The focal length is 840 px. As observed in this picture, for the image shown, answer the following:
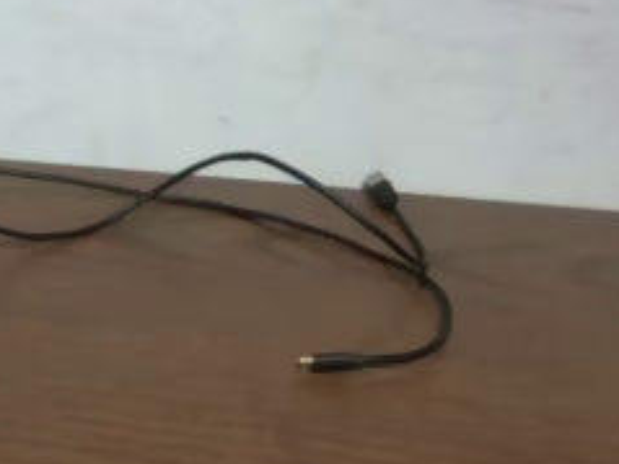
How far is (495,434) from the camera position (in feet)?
1.316

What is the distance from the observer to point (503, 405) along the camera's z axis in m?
0.424

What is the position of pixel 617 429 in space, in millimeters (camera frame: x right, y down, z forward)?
(143, 95, 422)

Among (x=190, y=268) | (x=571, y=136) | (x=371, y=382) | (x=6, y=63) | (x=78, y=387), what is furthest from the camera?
(x=571, y=136)

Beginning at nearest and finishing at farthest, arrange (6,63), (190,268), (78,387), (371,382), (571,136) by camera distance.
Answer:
(78,387) → (371,382) → (190,268) → (6,63) → (571,136)

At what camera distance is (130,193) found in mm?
574

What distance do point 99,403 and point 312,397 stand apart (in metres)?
0.101

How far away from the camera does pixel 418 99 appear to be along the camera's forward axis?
61.3cm

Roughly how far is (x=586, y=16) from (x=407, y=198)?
162mm

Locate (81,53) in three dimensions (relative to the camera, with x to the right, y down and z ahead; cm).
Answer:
(-15.8, -12.3, 57.3)

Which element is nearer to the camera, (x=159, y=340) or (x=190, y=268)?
(x=159, y=340)

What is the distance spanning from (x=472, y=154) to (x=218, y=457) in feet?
1.162

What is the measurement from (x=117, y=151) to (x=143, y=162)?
2.0 cm

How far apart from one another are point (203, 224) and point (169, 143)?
0.090m

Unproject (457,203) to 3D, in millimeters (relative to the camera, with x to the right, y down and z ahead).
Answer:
(102, -19, 636)

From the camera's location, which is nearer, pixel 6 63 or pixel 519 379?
pixel 519 379

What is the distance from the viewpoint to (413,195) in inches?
25.19

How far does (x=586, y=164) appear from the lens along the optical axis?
65.0 centimetres

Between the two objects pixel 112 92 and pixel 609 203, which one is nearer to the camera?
pixel 112 92

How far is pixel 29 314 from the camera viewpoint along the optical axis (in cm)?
42.2

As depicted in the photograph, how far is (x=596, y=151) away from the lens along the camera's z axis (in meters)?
0.645

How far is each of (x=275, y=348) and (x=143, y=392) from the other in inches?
3.15

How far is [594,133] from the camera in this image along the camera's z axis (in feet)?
2.097
